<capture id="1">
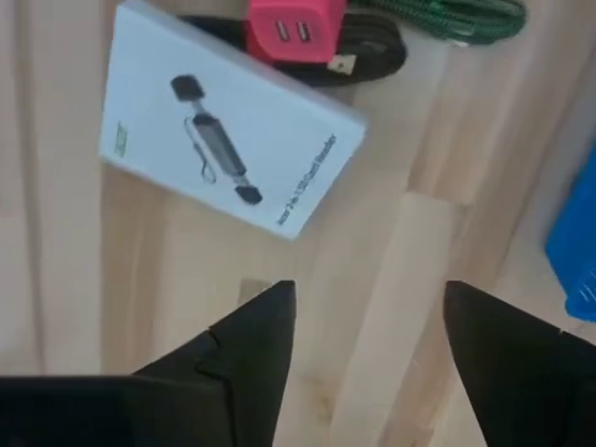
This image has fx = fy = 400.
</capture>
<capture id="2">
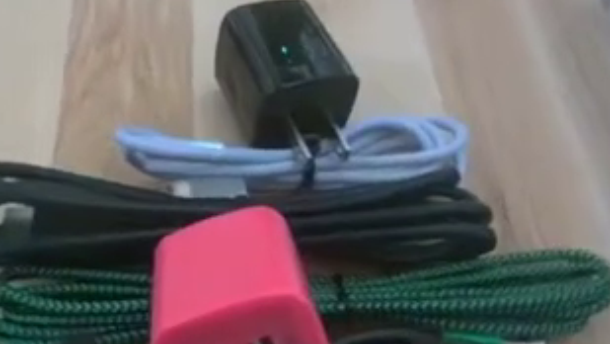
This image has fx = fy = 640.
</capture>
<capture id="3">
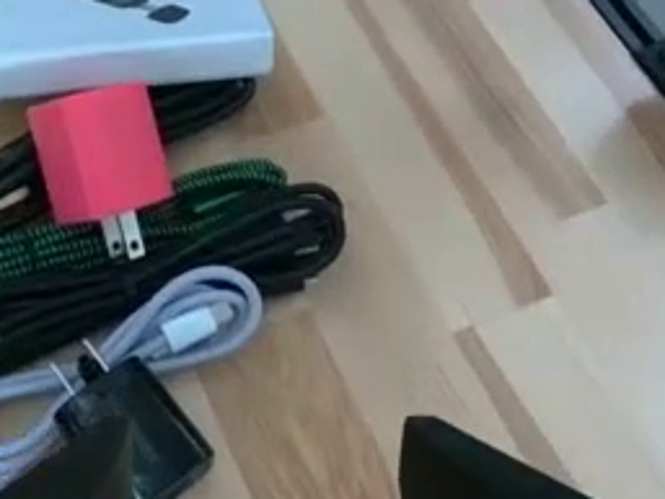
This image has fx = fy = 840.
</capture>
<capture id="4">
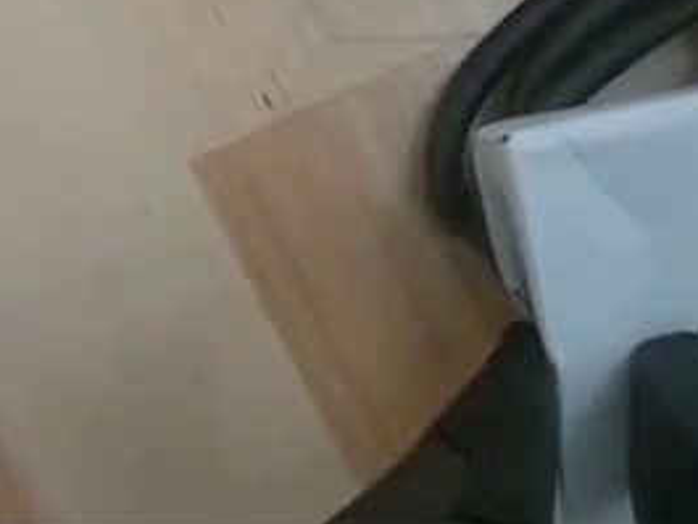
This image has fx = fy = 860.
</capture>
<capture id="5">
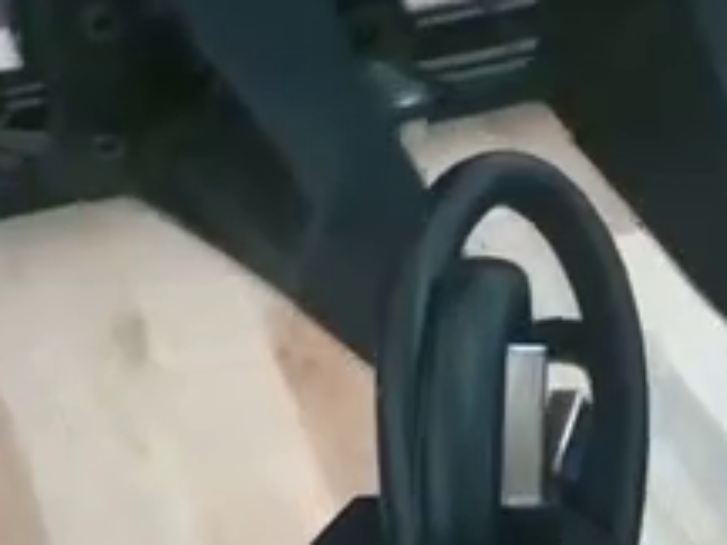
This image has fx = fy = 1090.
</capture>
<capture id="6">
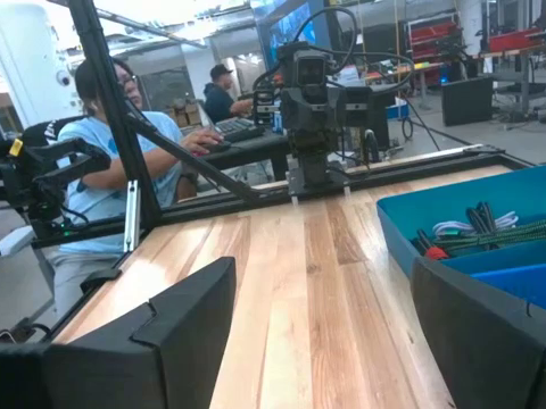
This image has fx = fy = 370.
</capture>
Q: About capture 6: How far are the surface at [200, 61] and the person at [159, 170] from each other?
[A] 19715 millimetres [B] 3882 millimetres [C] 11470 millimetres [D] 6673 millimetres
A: B
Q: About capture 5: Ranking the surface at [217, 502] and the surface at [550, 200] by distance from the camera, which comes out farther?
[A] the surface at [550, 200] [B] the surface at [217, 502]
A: B
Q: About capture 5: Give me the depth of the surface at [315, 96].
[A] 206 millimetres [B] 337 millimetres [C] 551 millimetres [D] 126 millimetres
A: D
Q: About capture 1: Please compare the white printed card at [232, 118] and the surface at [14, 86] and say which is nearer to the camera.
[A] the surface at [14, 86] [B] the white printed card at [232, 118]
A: B
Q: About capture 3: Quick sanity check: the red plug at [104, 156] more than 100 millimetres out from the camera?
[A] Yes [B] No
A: A
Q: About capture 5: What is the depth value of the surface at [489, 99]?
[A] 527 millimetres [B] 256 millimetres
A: A
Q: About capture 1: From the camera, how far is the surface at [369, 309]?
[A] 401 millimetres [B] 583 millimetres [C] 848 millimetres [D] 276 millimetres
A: D
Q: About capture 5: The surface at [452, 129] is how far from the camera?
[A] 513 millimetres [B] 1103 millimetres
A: A
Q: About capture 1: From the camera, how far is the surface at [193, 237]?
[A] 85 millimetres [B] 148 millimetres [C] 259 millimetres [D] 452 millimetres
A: C
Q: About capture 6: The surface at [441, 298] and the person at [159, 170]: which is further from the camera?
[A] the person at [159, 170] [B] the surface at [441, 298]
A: A
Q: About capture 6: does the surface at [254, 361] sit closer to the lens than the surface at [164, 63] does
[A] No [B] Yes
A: B
